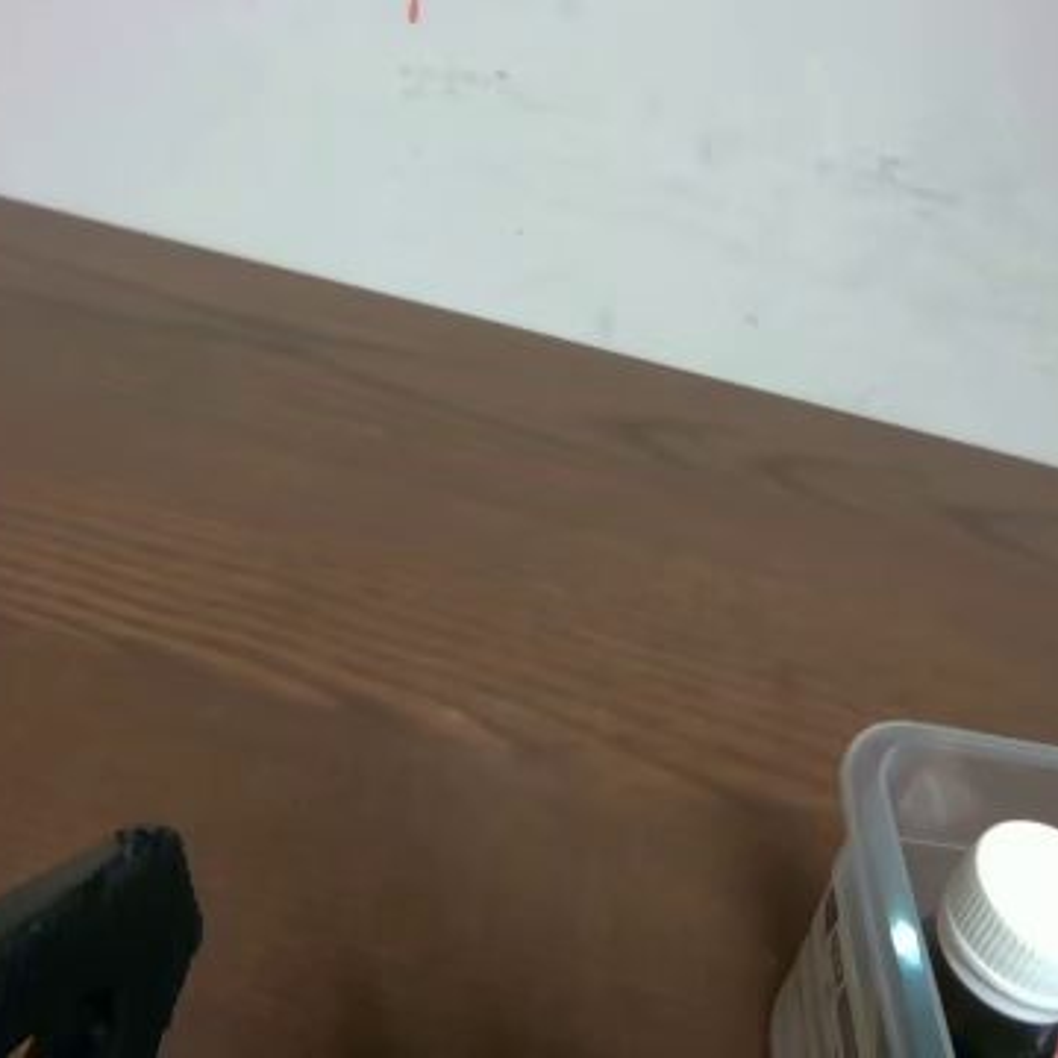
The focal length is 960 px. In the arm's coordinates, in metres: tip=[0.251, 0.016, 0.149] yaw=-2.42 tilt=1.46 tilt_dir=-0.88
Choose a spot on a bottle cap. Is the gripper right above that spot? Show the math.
Bottle cap: at (1030, 909)
Going straight down, the gripper lands: below the picture
Gap right in the picture ~ 0.084 m
Gap up in the picture ~ 0.041 m
Picture right, in the arm's axes = (cos(yaw), sin(yaw)) = (cos(-2.42), sin(-2.42)) = (-0.751, -0.661)
Picture up, in the arm's axes = (-sin(yaw), cos(yaw)) = (0.661, -0.751)
Move = gap right * picture right + gap up * picture up = 0.084 * (-0.751, -0.661) + 0.041 * (0.661, -0.751) = (-0.036, -0.086) m
Target = tip + move = (0.251, 0.016) + (-0.036, -0.086) = (0.215, -0.070) m
Distance to move = sqrt((-0.036)**2 + (-0.086)**2) = 0.093 m
Lined up (within 0.02 m)? 0.093 >= 0.02, so no
